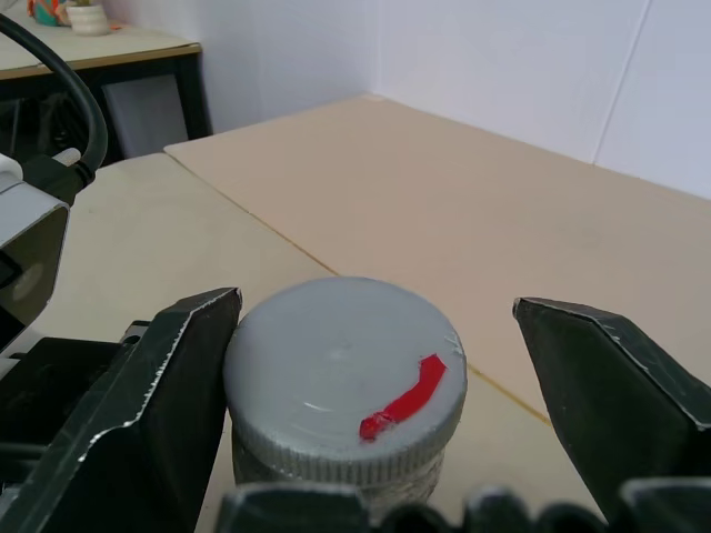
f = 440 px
When the point at (x=631, y=172) and the grey lid at pixel (x=346, y=383) are compared by camera distance, the farther is the point at (x=631, y=172).
From the viewpoint of this photo, the point at (x=622, y=16) is 50.1 centimeters away.
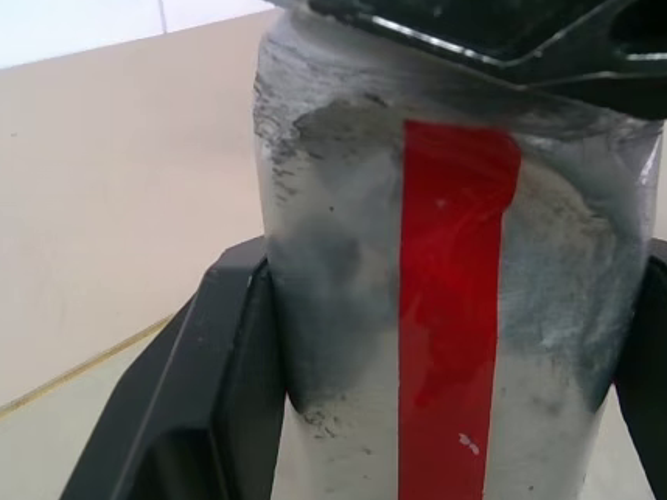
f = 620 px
From the viewpoint of this photo, the point at (x=453, y=489) is 8.3 centimeters away.
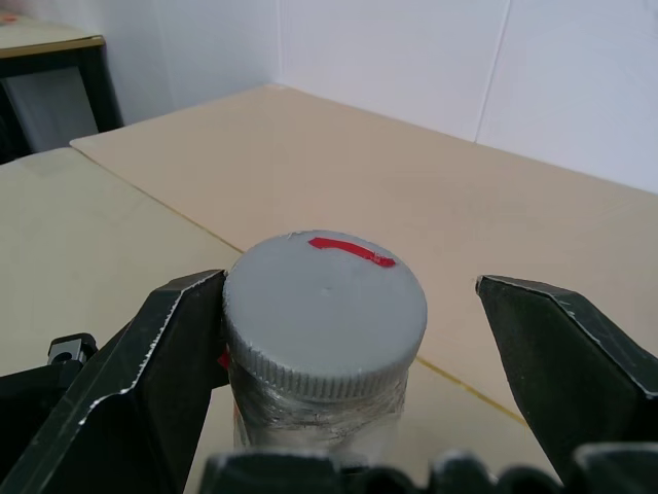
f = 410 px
From the viewpoint of this photo, the grey lid at pixel (x=324, y=310) is 8.0 centimeters away.
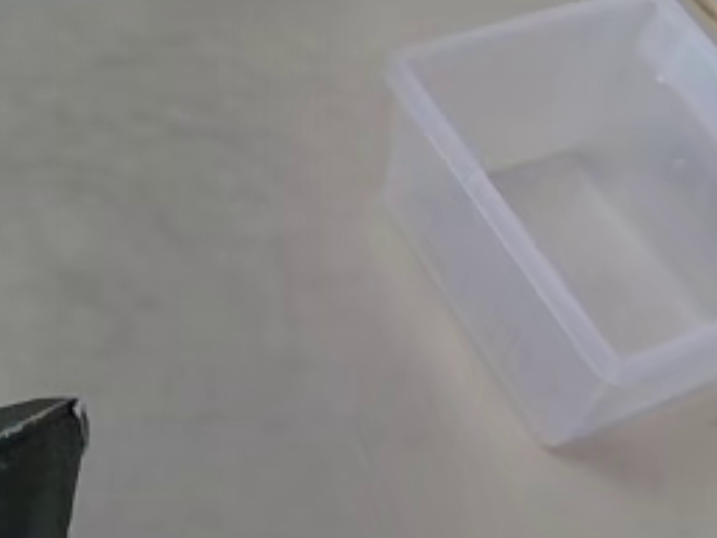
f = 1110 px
From the viewpoint of this photo, the point at (x=520, y=324) is 23.8 centimeters away.
